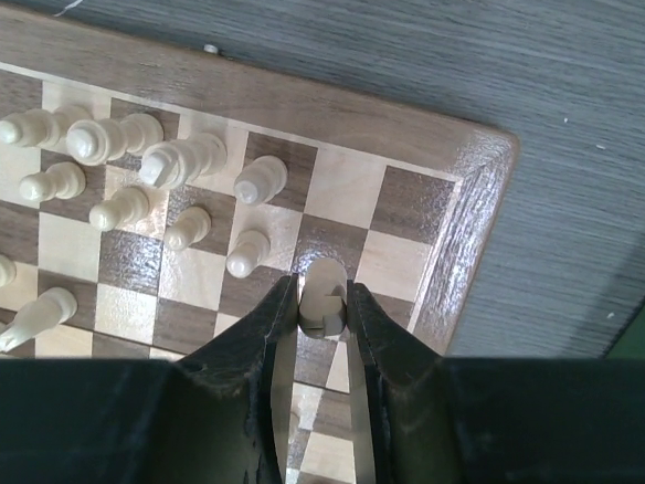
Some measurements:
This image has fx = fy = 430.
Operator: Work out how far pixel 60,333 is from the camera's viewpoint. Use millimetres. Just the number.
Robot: 224
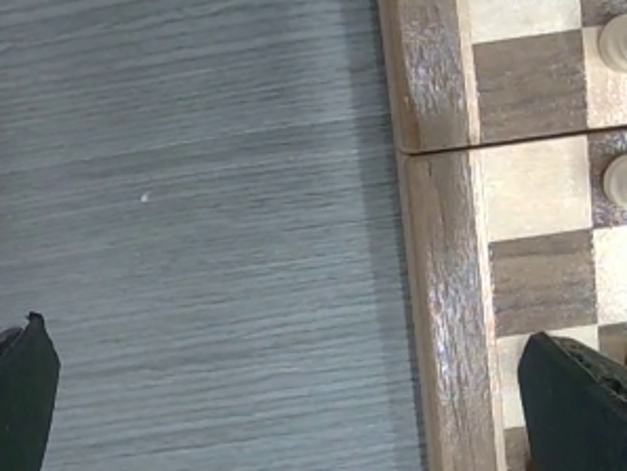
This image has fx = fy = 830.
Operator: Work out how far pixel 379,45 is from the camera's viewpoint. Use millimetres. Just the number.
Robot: 252
